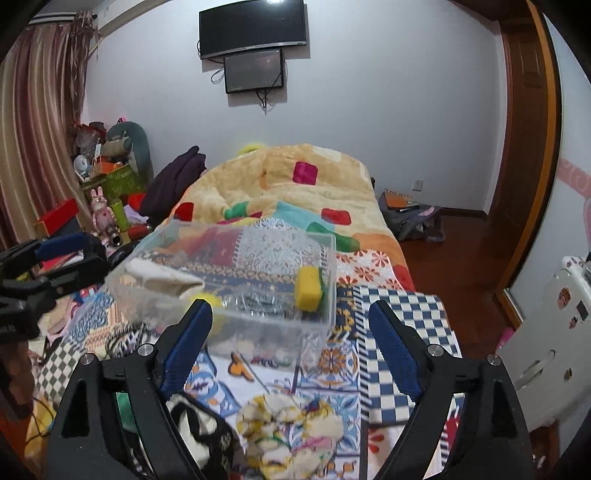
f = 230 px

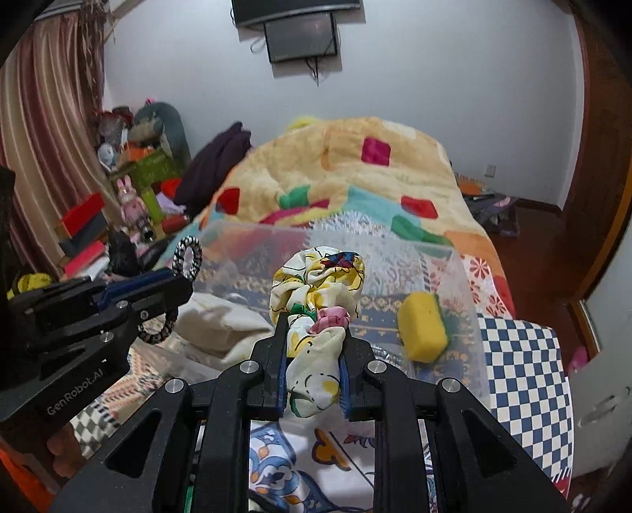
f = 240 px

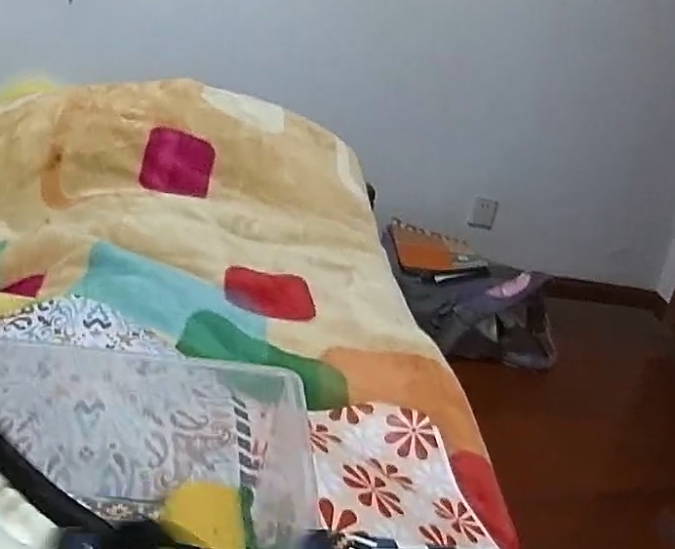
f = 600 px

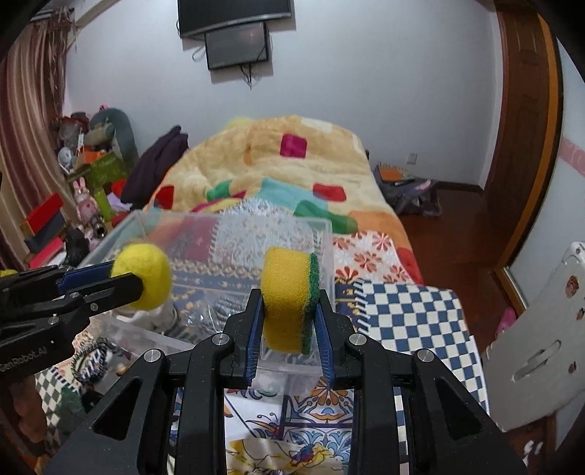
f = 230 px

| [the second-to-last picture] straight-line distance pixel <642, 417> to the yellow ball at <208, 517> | 1.610 meters. |
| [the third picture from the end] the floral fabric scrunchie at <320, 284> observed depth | 0.123 meters. |
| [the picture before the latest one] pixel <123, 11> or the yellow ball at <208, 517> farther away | Pixel <123, 11>. |
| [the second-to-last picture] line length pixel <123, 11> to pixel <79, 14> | 0.109 meters. |
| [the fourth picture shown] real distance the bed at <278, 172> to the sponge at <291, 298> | 0.539 meters. |
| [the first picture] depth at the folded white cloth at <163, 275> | 0.234 meters. |
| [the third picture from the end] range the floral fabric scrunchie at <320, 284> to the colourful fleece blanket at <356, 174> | 0.531 meters. |
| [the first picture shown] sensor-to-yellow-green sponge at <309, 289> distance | 0.255 meters. |
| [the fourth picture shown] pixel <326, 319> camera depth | 0.093 meters. |
